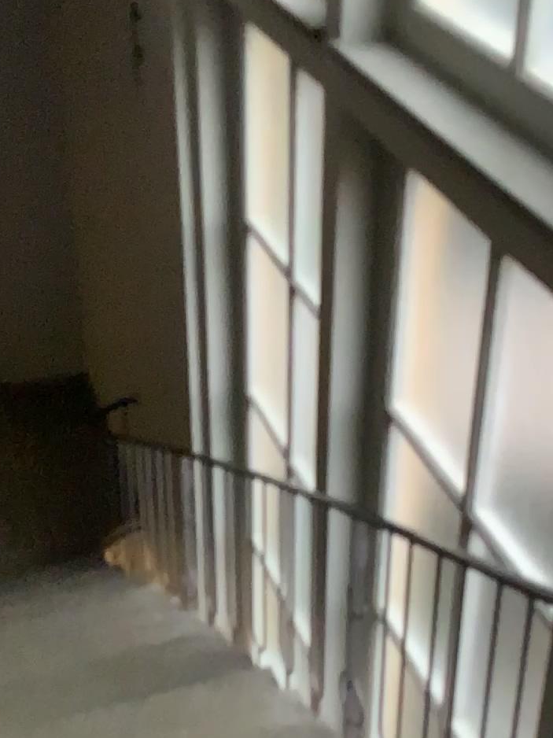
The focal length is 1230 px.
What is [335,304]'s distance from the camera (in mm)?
4263

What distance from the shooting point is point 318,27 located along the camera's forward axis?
3.95 meters

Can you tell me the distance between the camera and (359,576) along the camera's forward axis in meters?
3.80

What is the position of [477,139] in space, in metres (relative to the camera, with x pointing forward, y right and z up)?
(2.94, 0.48, 0.54)

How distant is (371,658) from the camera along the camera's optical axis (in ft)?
11.7

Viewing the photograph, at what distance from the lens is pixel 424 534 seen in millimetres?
3789

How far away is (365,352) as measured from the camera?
4097 millimetres

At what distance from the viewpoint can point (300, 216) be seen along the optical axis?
4.70 m

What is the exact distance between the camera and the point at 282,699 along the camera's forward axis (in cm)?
441

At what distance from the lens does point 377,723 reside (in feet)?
11.7
